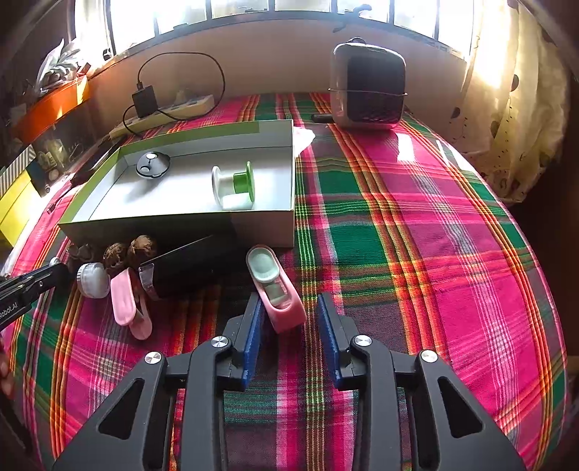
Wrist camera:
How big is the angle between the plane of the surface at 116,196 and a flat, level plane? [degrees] 1
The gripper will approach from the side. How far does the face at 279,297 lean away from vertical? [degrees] 80
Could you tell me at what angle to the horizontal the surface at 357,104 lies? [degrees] 87
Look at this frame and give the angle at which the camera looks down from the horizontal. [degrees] 49
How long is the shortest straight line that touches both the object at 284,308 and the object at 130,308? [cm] 7.0
